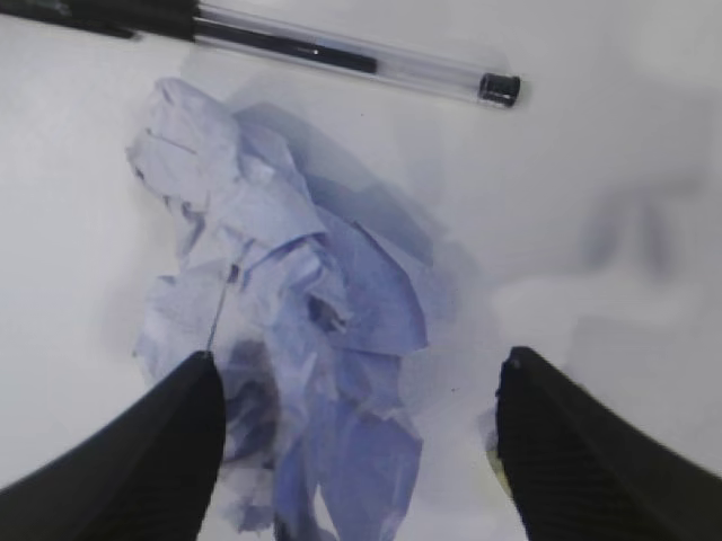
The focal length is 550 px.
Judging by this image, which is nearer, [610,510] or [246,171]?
[610,510]

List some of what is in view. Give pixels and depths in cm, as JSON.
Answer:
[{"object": "waste paper", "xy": [289, 337], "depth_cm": 10.0}]

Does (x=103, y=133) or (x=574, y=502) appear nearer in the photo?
(x=574, y=502)

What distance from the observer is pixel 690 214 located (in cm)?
15.8

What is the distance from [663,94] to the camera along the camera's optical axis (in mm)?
152

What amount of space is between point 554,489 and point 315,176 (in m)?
0.097

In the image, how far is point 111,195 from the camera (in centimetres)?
15.4

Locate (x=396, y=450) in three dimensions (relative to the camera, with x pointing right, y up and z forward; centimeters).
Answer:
(0.8, -4.8, 13.1)

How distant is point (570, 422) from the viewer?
8.6 cm

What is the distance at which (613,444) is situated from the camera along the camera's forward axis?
3.14 inches

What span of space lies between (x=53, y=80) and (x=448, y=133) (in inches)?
4.17

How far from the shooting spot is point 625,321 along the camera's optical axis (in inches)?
6.47

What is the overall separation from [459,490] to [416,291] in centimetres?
7.6

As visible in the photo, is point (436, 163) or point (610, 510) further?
point (436, 163)

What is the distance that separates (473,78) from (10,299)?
14.3 centimetres

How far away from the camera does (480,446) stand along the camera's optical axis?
171 millimetres

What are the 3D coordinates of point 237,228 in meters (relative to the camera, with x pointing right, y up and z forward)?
(-0.025, 0.004, 0.108)

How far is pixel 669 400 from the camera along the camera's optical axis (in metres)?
0.170
